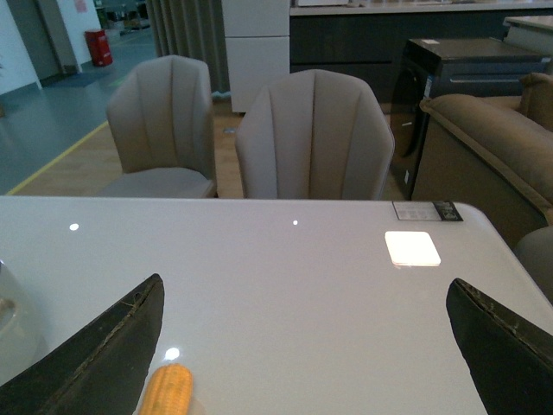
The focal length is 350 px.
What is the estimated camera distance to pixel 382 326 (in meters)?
0.518

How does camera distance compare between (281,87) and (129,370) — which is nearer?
(129,370)

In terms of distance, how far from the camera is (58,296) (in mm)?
573

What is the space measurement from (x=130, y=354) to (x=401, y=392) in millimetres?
446

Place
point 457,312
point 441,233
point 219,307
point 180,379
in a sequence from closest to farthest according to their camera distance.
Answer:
point 457,312 < point 180,379 < point 219,307 < point 441,233

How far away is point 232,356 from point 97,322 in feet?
1.426

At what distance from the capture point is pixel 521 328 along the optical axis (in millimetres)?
77

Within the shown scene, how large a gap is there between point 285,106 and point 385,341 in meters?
0.732

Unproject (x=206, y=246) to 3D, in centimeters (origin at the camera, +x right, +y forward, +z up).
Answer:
(-14.0, 68.9, -7.0)

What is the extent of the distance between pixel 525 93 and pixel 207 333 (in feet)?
5.460

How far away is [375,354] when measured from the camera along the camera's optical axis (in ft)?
1.572

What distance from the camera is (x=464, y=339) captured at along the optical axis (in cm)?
9.2

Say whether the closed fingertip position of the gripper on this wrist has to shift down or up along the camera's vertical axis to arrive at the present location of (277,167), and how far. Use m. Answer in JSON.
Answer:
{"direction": "up", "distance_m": 0.159}

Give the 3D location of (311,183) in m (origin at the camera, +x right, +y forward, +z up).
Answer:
(0.109, 1.087, 0.088)

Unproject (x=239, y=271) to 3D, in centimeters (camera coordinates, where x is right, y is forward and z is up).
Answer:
(-6.7, 62.6, -10.9)

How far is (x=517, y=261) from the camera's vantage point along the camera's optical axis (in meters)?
0.637

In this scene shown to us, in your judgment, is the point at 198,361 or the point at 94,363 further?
the point at 198,361

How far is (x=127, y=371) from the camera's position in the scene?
80mm

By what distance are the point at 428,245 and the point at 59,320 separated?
0.662 m

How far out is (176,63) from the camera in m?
1.244

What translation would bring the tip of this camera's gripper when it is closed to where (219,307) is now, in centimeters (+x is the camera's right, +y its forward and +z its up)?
(-9.9, 45.2, -13.1)

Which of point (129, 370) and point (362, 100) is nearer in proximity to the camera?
point (129, 370)

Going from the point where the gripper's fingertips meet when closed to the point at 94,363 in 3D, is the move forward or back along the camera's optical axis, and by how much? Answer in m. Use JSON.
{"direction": "back", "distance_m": 0.033}

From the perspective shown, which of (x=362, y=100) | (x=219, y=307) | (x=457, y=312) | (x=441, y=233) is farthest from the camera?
(x=362, y=100)

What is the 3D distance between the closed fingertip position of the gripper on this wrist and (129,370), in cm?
4.9

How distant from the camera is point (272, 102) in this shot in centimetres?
101.6

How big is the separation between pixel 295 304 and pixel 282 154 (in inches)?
23.19
